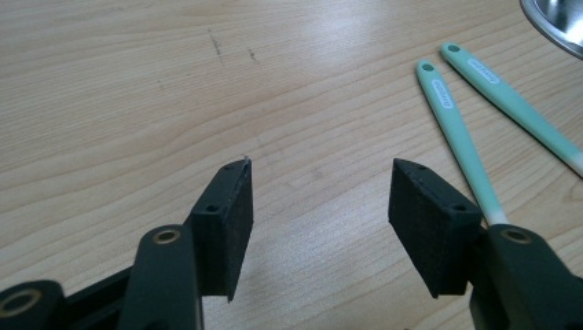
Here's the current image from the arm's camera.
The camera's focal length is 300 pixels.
Between the spot at pixel (33, 135) and the spot at pixel (310, 41), which is further from where the shot was taken?
Answer:
spot at pixel (310, 41)
Tell me how far into the scene the spot at pixel (92, 202) sits, measured from the camera. Answer in cm. Leave out the unit.
Answer:
15.0
Compute the norm of the vector from the spot at pixel (323, 102) to the spot at pixel (69, 164). Answer in cm. Leave out the unit.
Answer:
14.8
At what distance from the camera does the spot at pixel (366, 70) appear, in cm? Leave out the unit.
Answer:
20.1
does the camera sit more than 35 cm from the spot at pixel (314, 235)
True or false?
Answer:
false
